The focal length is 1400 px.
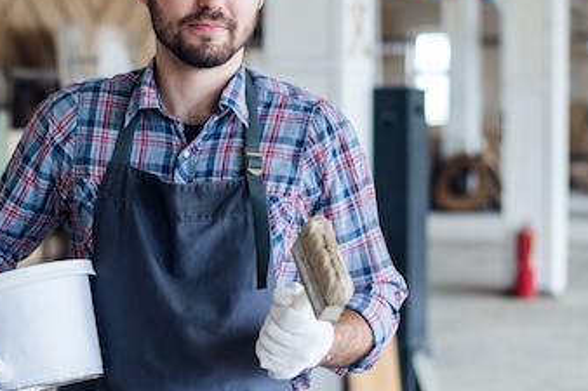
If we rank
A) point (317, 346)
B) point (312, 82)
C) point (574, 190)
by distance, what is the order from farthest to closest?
point (574, 190) > point (312, 82) > point (317, 346)

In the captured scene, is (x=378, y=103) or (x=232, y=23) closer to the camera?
(x=232, y=23)

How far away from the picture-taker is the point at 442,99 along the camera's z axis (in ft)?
83.4

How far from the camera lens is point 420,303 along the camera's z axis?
5.84 metres

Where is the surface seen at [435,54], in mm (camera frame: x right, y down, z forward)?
(2543, -2532, 25240)

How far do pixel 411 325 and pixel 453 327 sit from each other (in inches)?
73.5

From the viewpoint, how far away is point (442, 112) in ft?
84.3

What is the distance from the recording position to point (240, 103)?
1.71 m

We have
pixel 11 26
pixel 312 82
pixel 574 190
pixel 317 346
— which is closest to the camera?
pixel 317 346

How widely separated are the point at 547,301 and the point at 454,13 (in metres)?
9.55

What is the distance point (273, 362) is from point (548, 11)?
762 centimetres

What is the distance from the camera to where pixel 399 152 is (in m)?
5.86

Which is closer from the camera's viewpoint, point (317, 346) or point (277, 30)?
point (317, 346)

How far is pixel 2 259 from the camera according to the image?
177cm

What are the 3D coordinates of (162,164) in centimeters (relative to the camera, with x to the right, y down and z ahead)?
(-16, -4, 172)

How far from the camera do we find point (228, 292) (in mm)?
1638

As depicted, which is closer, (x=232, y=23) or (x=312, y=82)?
(x=232, y=23)

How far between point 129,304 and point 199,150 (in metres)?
0.21

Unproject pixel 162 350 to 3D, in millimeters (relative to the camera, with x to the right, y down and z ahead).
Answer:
(-154, 181, 1641)

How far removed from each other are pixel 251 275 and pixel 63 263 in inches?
8.7

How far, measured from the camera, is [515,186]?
8.90m

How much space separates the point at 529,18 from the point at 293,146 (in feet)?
24.4

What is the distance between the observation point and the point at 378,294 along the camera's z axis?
1696mm
